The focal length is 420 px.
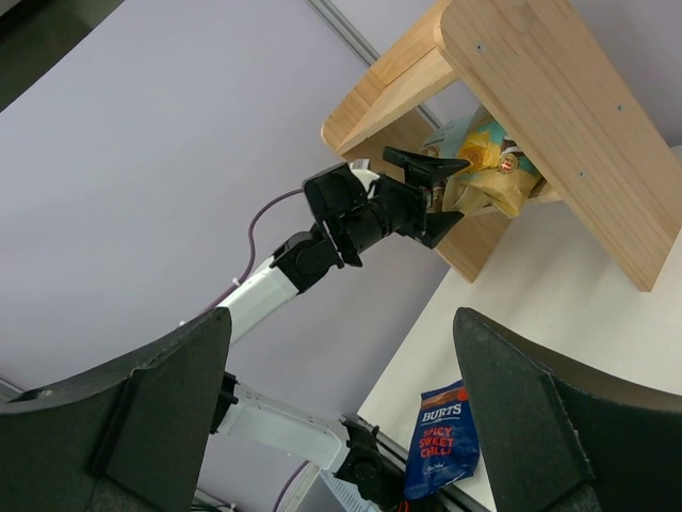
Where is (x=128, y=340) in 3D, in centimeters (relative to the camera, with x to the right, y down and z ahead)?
(-44.1, 16.3, 84.2)

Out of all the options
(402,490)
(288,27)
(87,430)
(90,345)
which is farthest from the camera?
(288,27)

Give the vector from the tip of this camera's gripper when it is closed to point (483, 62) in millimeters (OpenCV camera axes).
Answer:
(161, -248, 330)

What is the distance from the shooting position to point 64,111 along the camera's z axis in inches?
31.43

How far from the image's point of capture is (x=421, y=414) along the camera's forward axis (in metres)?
0.745

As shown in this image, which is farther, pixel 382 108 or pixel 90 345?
pixel 90 345

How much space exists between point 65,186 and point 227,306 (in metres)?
0.512

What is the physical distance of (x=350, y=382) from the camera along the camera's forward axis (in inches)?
39.89

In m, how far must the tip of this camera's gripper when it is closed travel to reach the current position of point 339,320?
0.862

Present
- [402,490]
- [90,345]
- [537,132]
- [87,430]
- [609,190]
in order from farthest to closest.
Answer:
[90,345]
[402,490]
[609,190]
[537,132]
[87,430]

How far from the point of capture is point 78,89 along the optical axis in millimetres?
807

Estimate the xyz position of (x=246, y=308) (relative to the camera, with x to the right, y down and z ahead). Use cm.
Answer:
(-12.8, 6.3, 54.4)

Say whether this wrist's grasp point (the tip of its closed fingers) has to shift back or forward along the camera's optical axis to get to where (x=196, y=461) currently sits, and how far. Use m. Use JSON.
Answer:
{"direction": "back", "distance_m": 0.035}

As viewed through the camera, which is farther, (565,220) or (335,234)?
(565,220)

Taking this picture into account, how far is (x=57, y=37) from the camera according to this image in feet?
6.750

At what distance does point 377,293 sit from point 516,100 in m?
0.619

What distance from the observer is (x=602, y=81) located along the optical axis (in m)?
0.561

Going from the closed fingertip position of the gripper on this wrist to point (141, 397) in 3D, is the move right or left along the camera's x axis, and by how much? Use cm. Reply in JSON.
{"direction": "left", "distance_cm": 3.9}

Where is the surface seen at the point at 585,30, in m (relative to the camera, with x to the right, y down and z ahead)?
(0.321, -0.307, 0.551)

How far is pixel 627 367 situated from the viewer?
0.546 metres

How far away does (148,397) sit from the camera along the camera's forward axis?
0.284 ft

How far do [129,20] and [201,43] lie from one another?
0.141m

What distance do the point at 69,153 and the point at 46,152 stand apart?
0.038 meters

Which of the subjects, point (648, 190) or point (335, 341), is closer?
point (648, 190)

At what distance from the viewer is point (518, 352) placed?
0.317 feet

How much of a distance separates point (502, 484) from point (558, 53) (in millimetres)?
582

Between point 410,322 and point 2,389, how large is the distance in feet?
2.832
